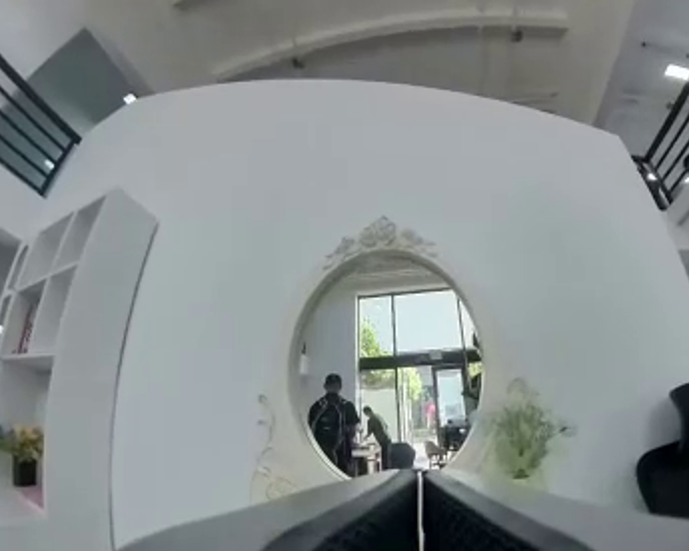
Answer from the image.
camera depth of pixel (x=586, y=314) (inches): 22.4
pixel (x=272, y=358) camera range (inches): 28.5
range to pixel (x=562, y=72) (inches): 133.0
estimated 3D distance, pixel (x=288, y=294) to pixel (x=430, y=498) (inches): 30.7
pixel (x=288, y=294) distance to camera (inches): 33.1
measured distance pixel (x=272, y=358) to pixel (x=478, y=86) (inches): 196.7
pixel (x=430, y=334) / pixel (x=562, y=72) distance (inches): 202.2
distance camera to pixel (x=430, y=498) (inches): 3.3
